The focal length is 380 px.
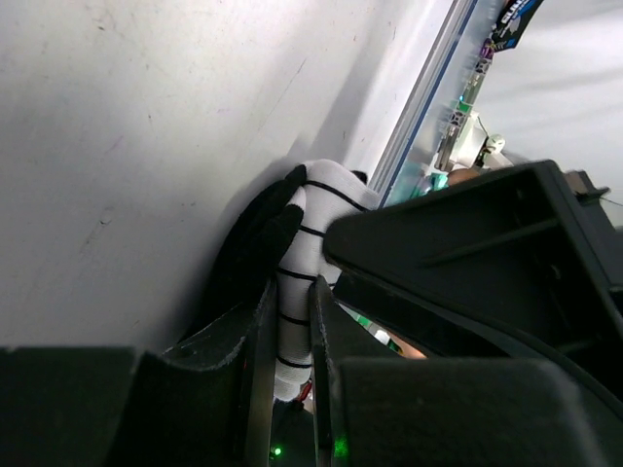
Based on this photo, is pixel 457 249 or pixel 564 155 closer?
pixel 457 249

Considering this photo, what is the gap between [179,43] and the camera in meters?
0.072

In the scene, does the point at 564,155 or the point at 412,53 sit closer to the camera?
the point at 412,53

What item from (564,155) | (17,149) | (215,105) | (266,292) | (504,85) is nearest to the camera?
(17,149)

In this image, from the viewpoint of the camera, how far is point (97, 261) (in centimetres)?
7.7

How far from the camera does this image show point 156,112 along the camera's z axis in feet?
0.242

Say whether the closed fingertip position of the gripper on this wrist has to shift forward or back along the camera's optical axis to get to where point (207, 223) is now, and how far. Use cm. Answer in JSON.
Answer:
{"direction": "back", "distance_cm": 4.0}

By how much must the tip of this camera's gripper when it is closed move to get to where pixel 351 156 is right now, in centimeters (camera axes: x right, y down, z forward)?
(3.0, -6.4, 7.0)

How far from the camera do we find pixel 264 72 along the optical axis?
0.102 metres

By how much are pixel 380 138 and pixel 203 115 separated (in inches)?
7.92

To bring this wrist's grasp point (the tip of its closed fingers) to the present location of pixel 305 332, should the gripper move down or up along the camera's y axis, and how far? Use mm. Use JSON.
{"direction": "down", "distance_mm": 18}

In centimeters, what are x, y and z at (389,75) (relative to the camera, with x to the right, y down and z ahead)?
(4.6, -9.2, 21.8)

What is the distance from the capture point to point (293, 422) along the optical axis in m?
0.347

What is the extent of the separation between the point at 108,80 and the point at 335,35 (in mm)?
93

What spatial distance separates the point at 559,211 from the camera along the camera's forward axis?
0.405ft

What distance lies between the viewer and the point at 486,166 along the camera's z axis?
109.7 centimetres

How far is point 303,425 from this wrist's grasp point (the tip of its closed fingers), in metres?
0.252

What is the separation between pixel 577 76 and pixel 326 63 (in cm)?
154.3

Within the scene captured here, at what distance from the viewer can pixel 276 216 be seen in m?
0.128

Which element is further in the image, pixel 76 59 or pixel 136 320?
pixel 136 320

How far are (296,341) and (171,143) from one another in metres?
0.089

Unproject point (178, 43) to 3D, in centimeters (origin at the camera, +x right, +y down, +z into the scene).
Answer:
(-2.5, -3.6, 7.1)

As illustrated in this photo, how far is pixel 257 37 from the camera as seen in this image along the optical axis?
3.65 inches

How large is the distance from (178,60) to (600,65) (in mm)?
1587

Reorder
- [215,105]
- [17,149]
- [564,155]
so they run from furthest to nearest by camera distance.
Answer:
[564,155] > [215,105] > [17,149]

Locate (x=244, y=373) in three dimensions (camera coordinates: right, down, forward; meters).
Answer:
(-0.012, 0.026, 0.072)

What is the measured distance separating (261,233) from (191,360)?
6.0 centimetres
